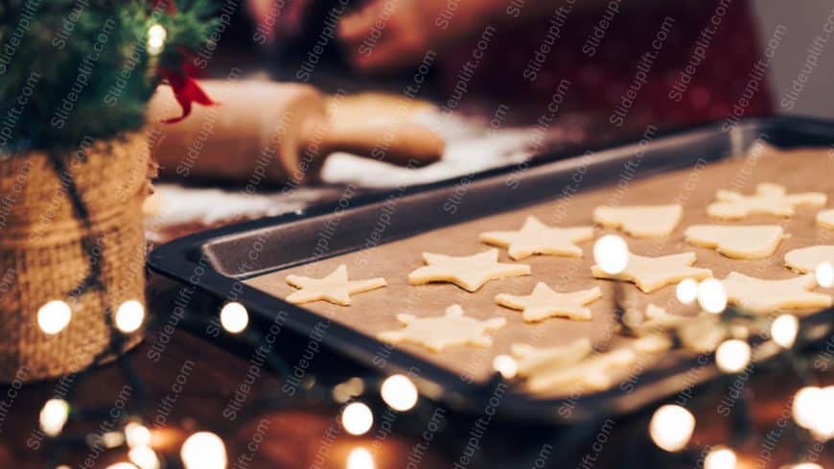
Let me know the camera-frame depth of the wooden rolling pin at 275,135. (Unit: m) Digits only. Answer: 1.229
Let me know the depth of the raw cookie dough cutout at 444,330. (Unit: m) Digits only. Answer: 0.897
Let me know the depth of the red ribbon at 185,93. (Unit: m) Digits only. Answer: 0.942
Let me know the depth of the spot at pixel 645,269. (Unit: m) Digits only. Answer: 0.978
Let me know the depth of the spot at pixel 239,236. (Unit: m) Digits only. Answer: 1.018
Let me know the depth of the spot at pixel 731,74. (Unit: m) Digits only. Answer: 1.688
